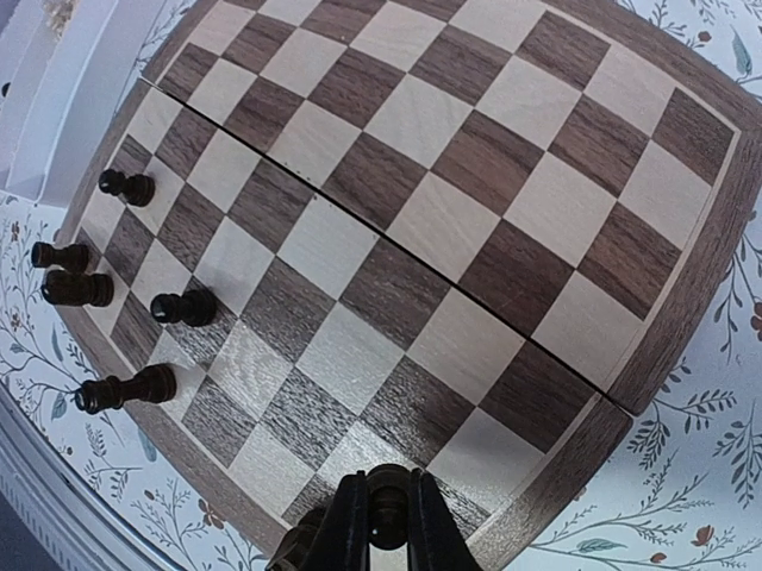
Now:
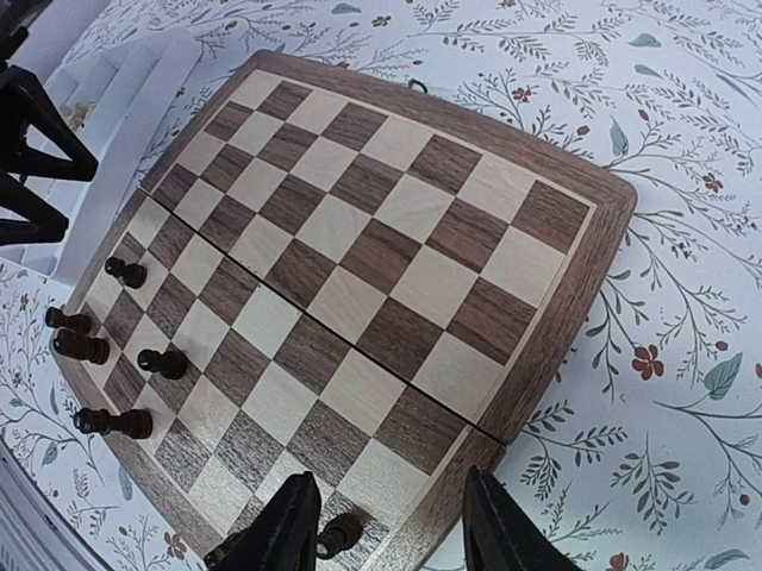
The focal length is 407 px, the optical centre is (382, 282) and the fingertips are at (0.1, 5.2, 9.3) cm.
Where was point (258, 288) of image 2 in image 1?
[313, 201]
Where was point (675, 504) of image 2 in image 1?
out of view
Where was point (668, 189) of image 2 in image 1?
out of view
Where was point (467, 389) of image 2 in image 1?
[599, 348]
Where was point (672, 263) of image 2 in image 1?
out of view
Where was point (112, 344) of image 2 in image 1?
[116, 280]
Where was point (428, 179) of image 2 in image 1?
[544, 65]
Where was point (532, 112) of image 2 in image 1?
[647, 4]
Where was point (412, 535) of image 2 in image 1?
[517, 519]
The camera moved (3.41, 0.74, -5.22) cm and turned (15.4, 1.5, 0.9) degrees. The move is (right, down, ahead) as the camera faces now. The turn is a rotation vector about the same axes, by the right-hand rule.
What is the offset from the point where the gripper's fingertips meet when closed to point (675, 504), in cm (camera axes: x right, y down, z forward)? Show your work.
Same point in image 1: out of view, so can't triangulate
Depth ≈ 14.5 cm
Right of the camera ≈ 14.6 cm
Down from the camera ≈ 11.1 cm
From the fingertips = (right, down, depth) − fingertips = (14.6, 11.1, 14.5) − (0.1, 5.2, 9.3) = (14.5, 5.9, 5.2) cm
If I closed now, would that point be between the fingertips? no
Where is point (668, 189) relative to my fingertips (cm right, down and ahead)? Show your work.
Same point in image 1: out of view, so can't triangulate
Depth ≈ 19.6 cm
Right of the camera ≈ 17.0 cm
Down from the camera ≈ -5.5 cm
From the fingertips = (right, down, depth) − fingertips = (17.0, -5.5, 19.6) − (0.1, 5.2, 9.3) = (16.9, -10.7, 10.3) cm
If I closed now, would that point be between the fingertips? no
